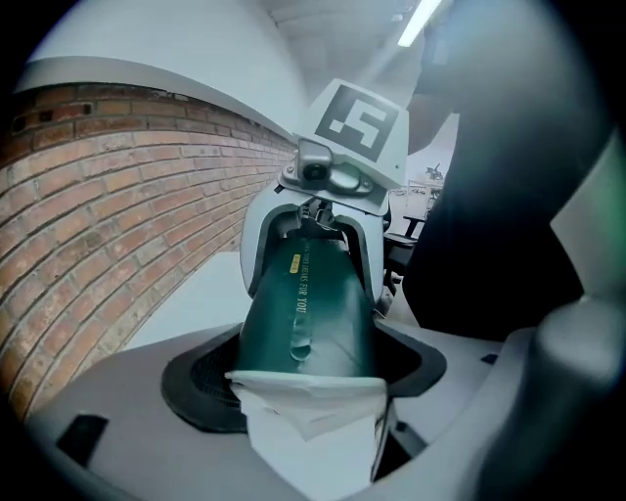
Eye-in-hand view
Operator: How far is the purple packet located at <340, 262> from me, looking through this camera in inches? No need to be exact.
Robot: Not in the image.
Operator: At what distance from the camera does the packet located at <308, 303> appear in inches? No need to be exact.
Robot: 4
